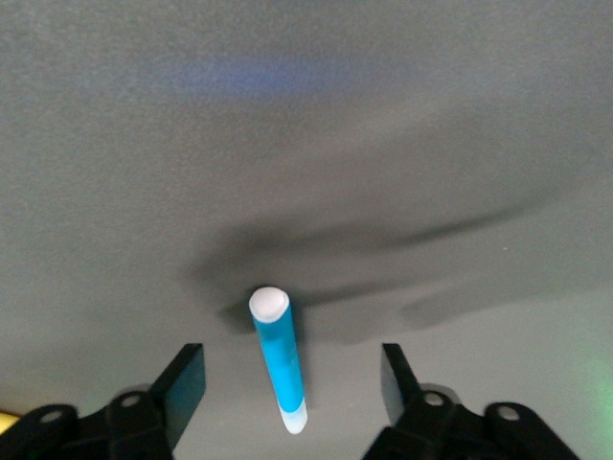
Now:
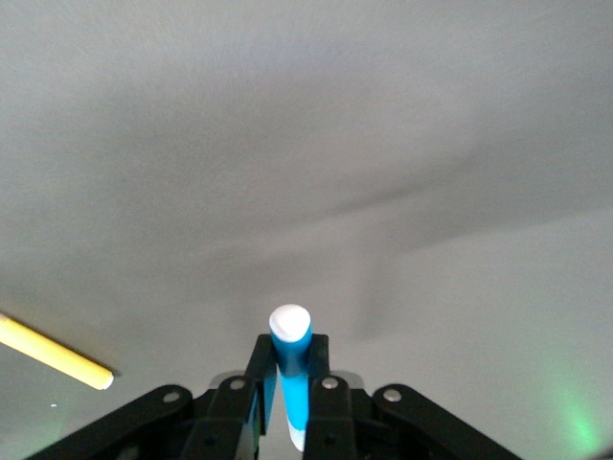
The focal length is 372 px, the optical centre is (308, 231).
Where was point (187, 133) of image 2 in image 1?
[75, 114]
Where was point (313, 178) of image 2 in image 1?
[334, 190]
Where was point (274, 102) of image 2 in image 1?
[250, 38]
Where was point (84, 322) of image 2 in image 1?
[0, 387]
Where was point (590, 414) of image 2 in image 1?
out of view
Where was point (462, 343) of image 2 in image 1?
[532, 389]
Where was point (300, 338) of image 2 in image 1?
moved
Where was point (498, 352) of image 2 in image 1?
[579, 396]
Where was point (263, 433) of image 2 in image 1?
on the gripper
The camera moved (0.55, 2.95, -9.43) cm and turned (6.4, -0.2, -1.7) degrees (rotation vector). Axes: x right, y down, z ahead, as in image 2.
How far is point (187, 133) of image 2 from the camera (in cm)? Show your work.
Same point in image 1: (75, 114)
Lens distortion: small
With the camera's turn undone = (75, 114) rotated by (-6.4, 0.2, 1.7) degrees = (86, 152)
Shift in x = 86 − 187 = -101 px
Pixels from centre = 86 − 308 = -222 px
Depth = (focal length × move right − pixels from centre × move ahead) / shift = (372 × 0.55 − (-222) × (-9.43)) / (-101) = (204.6 − 2093.46) / (-101) = -1888.86 / (-101) = 18.7 cm
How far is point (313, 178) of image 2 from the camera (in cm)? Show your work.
Same point in image 1: (334, 190)
Lens distortion: small
With the camera's turn undone = (334, 190) rotated by (-6.4, 0.2, 1.7) degrees = (336, 233)
Shift in y = 233 − 178 = 55 px
Pixels from centre = 233 − 231 = 2 px
Depth = (focal length × move down − pixels from centre × move ahead) / shift = (372 × 2.95 − 2 × (-9.43)) / 55 = (1097.4 − (-18.86)) / 55 = 1116.26 / 55 = 20.3 cm
